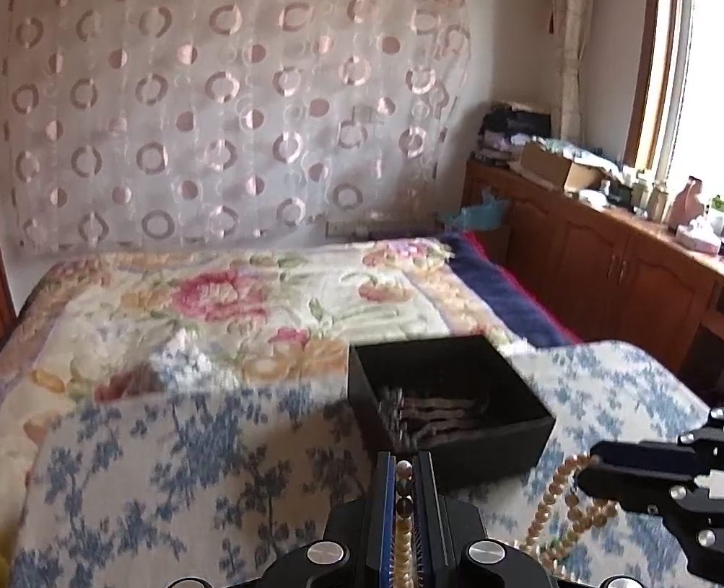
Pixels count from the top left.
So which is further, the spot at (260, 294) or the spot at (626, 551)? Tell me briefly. The spot at (260, 294) is farther.
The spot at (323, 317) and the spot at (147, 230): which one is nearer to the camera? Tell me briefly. It's the spot at (323, 317).
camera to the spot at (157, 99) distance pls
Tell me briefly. The depth is 1.708 m.
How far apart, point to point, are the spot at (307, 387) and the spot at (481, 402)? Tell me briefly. I get 0.160 m.
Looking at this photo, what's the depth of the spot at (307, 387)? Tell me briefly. I'd estimate 0.401 m.
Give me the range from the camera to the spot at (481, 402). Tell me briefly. 0.375 m from the camera.
